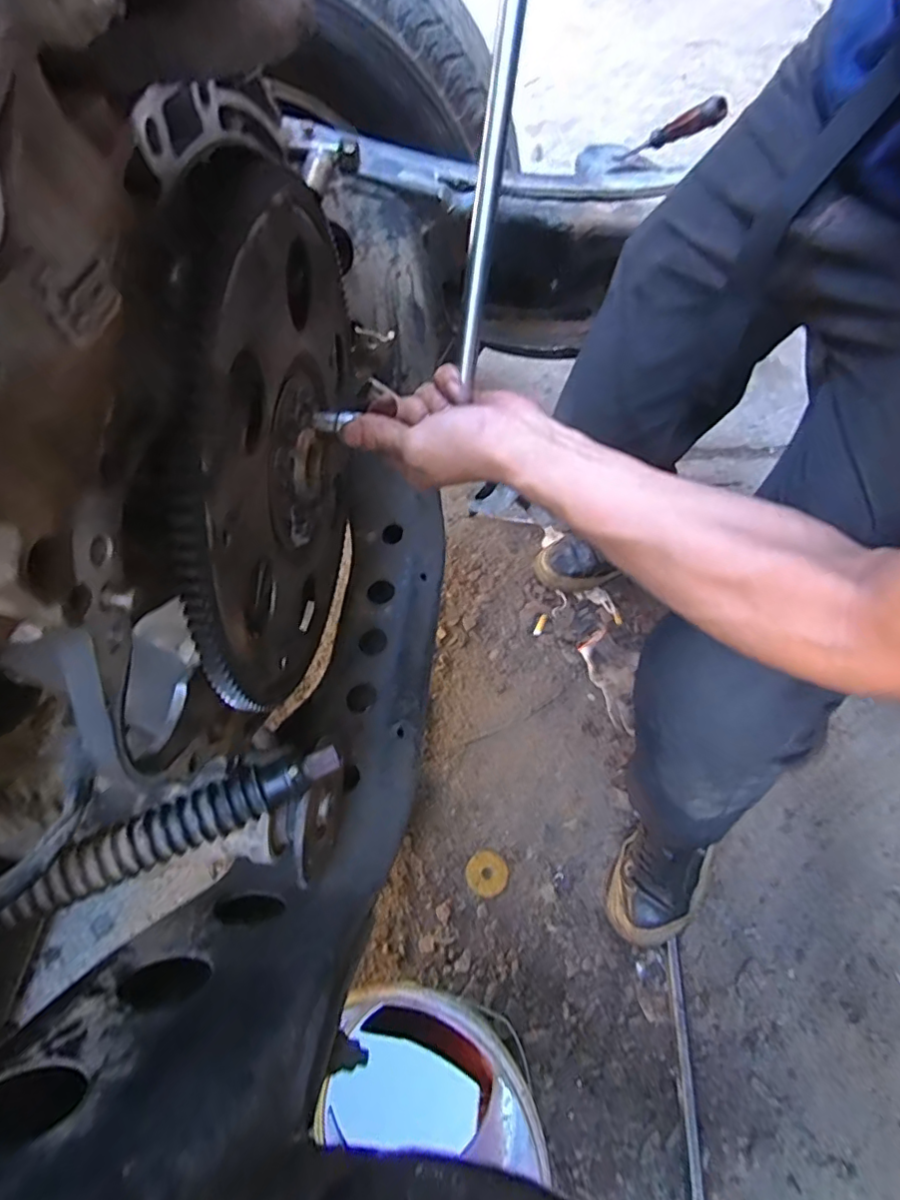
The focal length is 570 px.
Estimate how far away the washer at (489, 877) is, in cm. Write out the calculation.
Edge pixels: (487, 849), (487, 899)
Real span parallel to the image plane ≈ 7.1 cm
Apparent span = 899 − 849 = 50 px
Depth = focal length × real span / apparent span = 570 × 7.1 / 50 = 80.9 cm
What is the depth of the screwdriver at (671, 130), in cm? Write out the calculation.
Edge pixels: (619, 162), (727, 101)
Real span parallel to the image plane ≈ 15.5 cm
Apparent span = √((727 − 619)² + (162 − 101)²) = 124 px
Depth = focal length × real span / apparent span = 570 × 15.5 / 124 = 71.2 cm
